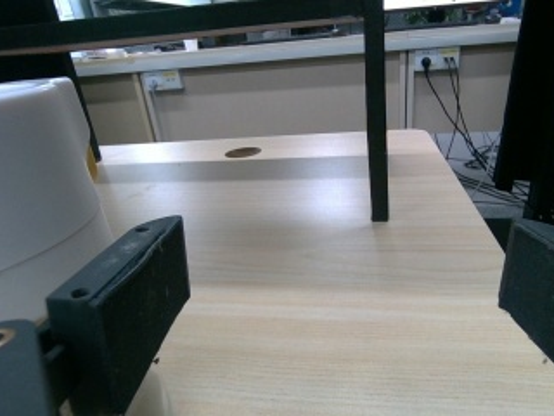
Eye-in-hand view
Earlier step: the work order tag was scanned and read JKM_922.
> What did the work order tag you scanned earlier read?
It read JKM_922.
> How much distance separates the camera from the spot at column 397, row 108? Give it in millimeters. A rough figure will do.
1469 millimeters.
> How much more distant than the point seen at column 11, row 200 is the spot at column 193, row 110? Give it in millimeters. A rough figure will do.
1499 millimeters.
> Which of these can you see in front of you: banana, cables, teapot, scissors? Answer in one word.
Cables
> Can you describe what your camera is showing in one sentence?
A light wood-grain tabletop with a round hole near its far edge is seen between two dark gripper jaws, with a black frame standing over it, a white rounded object at the left, and a low partition with sockets and cables behind.
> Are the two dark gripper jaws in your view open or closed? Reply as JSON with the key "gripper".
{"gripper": "open"}
